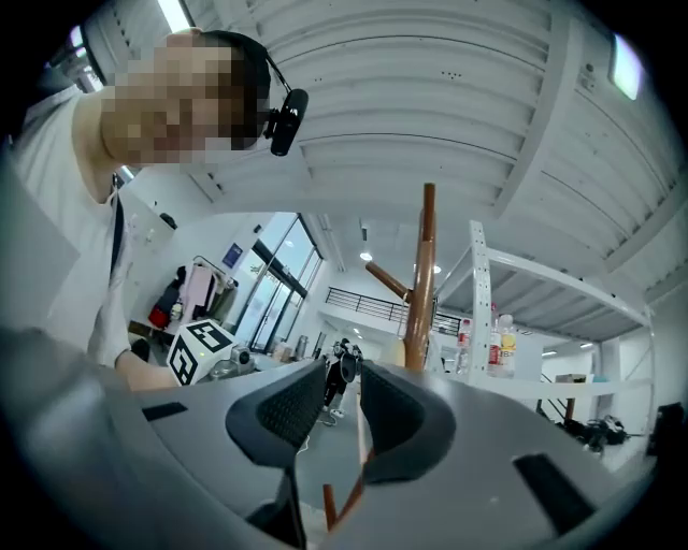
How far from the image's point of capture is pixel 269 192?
1.887 m

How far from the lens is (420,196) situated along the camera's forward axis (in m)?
1.392

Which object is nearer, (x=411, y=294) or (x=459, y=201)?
(x=411, y=294)

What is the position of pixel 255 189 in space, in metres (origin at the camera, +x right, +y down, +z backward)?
(-1.235, -1.200, -1.929)

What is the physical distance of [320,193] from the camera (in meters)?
1.723

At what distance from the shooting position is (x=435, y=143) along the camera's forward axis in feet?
3.172

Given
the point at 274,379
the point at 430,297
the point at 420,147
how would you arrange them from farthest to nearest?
1. the point at 420,147
2. the point at 430,297
3. the point at 274,379

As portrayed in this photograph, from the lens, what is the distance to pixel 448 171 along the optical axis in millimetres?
1123

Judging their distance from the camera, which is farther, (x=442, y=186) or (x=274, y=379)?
(x=442, y=186)

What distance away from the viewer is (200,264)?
2.034 metres

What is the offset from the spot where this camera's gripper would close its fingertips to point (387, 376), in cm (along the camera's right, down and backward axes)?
(3.1, 0.3, 2.6)

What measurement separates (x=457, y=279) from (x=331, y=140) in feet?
4.884

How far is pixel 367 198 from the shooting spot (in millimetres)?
1533

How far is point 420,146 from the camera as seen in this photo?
1.039 metres

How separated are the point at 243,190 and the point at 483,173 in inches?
114.17

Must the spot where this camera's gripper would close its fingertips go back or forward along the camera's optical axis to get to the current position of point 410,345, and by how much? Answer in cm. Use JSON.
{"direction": "forward", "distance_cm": 7.9}

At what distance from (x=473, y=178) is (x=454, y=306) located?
44.90 inches

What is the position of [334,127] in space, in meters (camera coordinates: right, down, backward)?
(-0.085, -1.267, -1.096)

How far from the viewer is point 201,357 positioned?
0.136 m

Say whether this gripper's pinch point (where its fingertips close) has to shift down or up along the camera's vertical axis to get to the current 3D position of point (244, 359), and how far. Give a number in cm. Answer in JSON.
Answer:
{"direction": "down", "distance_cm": 6.2}

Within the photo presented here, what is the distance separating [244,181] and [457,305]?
109.84 inches

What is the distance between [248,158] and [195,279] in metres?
1.797

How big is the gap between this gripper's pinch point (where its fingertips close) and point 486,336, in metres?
0.474

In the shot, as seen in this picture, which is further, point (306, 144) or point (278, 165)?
point (278, 165)

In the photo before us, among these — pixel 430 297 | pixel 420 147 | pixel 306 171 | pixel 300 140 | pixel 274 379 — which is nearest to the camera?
pixel 274 379

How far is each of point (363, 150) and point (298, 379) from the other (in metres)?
1.657

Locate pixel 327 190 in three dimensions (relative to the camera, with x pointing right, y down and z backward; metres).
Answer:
(-0.195, -0.956, -1.685)
